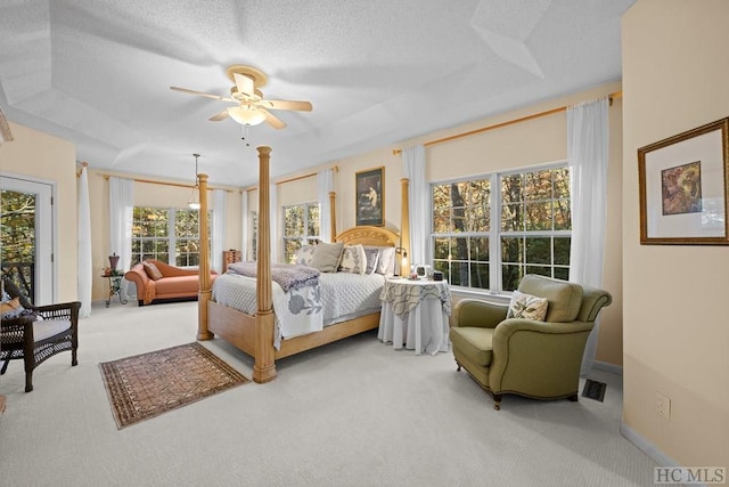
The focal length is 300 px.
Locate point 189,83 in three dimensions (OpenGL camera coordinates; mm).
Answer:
(-1712, 1561, -2904)

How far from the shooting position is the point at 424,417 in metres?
2.02

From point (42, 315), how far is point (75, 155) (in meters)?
2.82

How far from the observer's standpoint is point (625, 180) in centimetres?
187

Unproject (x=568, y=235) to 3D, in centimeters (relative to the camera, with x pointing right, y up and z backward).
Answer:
(212, 8, -308)

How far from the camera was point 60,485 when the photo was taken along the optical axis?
4.79ft

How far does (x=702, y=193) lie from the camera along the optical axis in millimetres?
1418

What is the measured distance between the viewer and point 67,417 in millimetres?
2020

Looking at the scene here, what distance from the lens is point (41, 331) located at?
255 centimetres

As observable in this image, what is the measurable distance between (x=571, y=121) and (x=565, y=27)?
1.01 m

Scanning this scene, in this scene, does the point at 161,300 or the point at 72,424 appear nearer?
the point at 72,424

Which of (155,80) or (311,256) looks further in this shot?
(311,256)

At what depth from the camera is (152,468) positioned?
158cm

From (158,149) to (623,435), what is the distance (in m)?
6.52

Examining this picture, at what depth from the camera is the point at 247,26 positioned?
2.13 meters

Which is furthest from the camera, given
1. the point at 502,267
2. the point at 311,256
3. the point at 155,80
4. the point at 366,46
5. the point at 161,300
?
the point at 161,300

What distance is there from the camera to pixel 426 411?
82.8 inches

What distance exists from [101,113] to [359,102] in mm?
3186

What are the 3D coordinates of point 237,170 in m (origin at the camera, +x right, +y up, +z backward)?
(-2.75, 1.58, -6.42)

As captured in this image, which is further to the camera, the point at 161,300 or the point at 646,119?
the point at 161,300

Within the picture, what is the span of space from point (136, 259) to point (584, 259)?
7.85m

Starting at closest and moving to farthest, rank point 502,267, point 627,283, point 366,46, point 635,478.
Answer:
1. point 635,478
2. point 627,283
3. point 366,46
4. point 502,267

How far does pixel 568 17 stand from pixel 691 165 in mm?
1298
